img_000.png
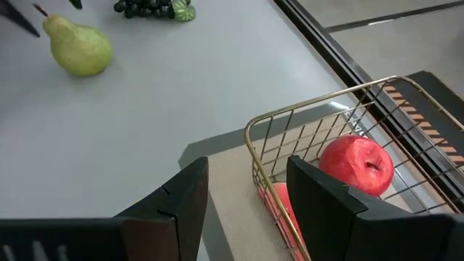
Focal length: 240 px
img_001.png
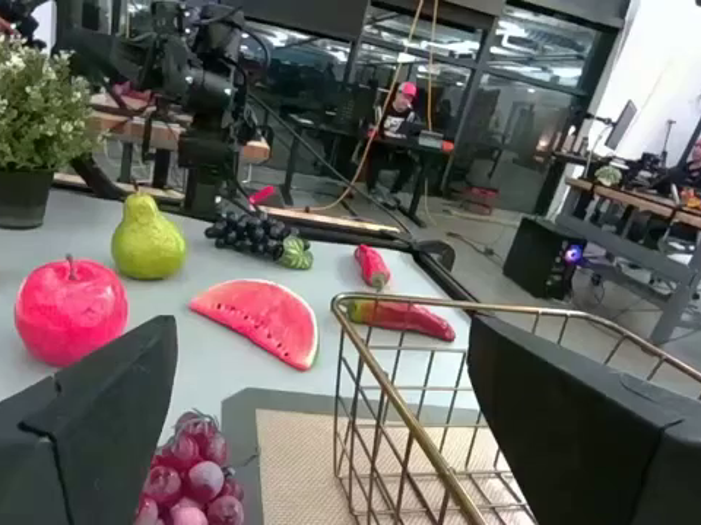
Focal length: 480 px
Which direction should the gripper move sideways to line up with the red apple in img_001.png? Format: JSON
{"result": "left"}

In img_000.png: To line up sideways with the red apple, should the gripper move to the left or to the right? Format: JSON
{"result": "right"}

